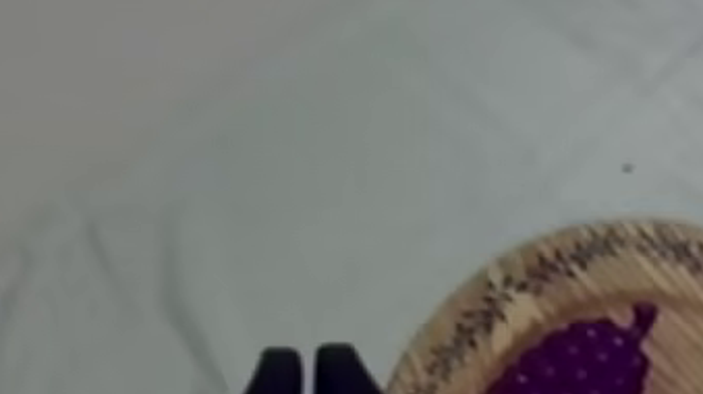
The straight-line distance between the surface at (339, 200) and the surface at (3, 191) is 0.238 meters.
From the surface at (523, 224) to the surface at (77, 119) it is 0.312 meters.
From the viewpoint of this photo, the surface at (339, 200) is 0.573 meters away.
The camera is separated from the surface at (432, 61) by 0.615 meters.
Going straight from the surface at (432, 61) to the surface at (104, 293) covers 0.305 meters.
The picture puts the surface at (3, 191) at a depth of 0.522 meters.
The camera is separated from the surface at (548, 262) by 0.514 meters.
